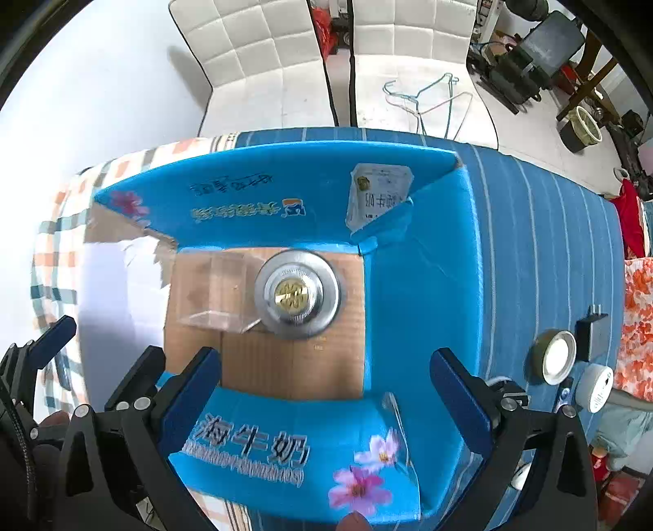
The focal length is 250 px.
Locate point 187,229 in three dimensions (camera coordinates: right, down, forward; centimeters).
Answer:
(-13.9, -4.8, 22.6)

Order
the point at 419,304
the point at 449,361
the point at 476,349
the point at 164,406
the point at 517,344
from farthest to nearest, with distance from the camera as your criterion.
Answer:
1. the point at 517,344
2. the point at 419,304
3. the point at 476,349
4. the point at 449,361
5. the point at 164,406

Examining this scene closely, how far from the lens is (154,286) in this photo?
23.3 centimetres

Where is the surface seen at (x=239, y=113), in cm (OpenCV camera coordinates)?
(-25.6, -49.5, 61.9)

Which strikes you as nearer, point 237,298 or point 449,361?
point 449,361

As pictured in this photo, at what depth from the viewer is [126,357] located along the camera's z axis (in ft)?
0.680

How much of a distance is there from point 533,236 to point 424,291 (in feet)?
0.593

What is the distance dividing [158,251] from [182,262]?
0.105 feet

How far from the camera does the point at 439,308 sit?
0.149 meters

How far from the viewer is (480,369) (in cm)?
20.6

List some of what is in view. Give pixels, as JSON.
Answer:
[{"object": "round silver puck light", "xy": [297, 294]}]

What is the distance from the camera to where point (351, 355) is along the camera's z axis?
0.216 m

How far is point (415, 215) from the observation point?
17.5cm

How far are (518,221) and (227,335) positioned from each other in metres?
0.331

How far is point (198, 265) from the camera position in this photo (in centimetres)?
23.8

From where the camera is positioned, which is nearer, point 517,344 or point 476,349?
point 476,349

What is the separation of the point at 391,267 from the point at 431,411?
116mm

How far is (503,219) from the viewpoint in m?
0.214
